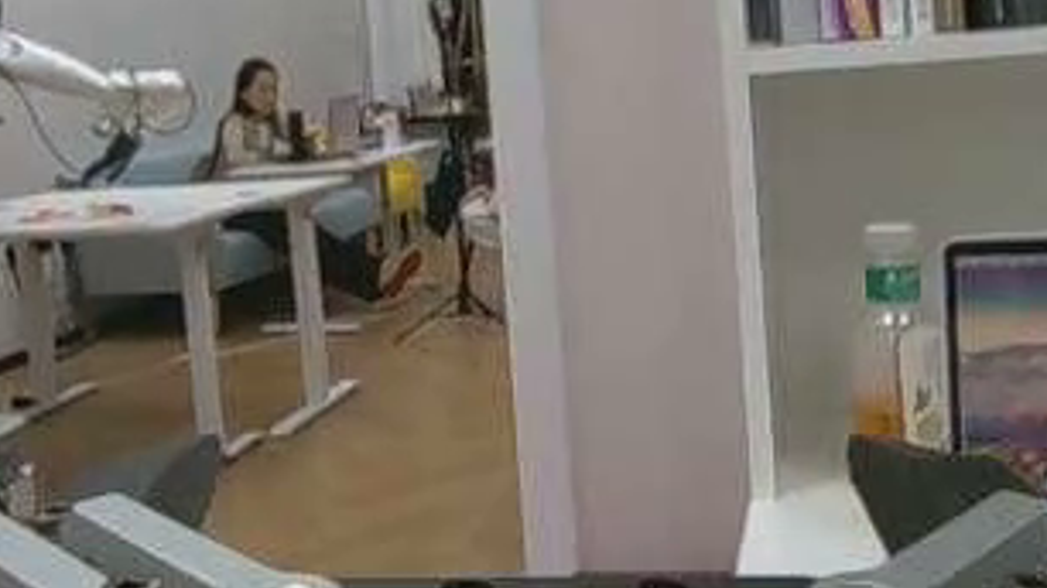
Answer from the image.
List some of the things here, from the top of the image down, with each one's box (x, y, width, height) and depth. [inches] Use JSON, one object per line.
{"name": "white table", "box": [229, 140, 212, 195], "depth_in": 203.0}
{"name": "clear plastic bottle", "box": [852, 222, 82, 216], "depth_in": 39.5}

